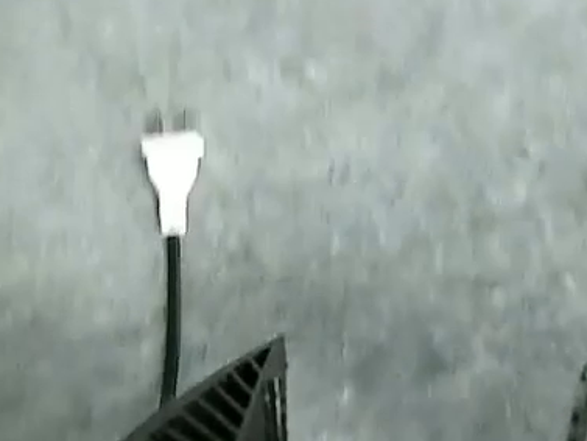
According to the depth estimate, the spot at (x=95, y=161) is 30 cm from the camera.
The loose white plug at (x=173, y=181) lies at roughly 29 cm from the camera.
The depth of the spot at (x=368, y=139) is 28 cm.
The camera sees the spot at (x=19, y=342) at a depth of 28 cm.
